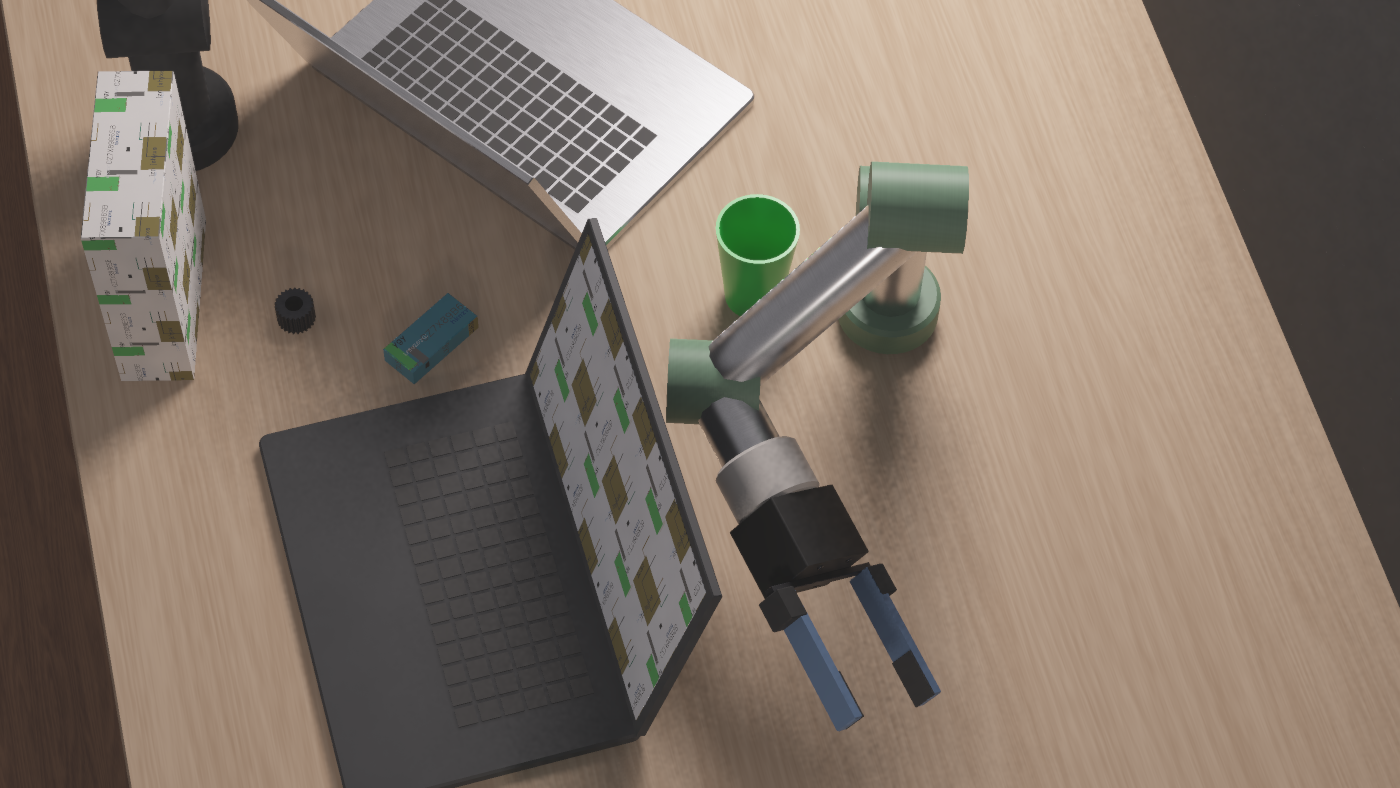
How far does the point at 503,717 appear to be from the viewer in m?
2.305

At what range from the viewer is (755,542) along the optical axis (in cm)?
224.1

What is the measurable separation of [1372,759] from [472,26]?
1039 mm

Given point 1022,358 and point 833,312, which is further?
point 1022,358

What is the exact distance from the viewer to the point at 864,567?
2.284m

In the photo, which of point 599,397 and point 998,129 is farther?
point 998,129

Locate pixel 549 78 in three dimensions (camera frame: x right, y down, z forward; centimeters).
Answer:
(-13.7, -28.7, 263.8)

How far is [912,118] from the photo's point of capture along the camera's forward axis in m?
2.639

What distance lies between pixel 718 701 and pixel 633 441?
0.233 meters

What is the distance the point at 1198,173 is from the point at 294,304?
81.7cm

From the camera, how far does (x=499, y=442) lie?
2.438m

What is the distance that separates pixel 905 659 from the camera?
88.77 inches

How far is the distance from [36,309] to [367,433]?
1102 millimetres

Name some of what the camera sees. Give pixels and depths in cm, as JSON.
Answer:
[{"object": "gear", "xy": [295, 310], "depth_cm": 251.6}, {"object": "cup", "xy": [755, 247], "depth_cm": 251.6}]

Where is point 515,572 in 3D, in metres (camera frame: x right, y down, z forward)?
(-0.151, 0.146, 2.372)

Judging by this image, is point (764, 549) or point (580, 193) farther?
point (580, 193)

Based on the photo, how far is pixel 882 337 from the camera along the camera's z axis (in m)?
2.479

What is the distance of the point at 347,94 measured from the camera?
103.95 inches
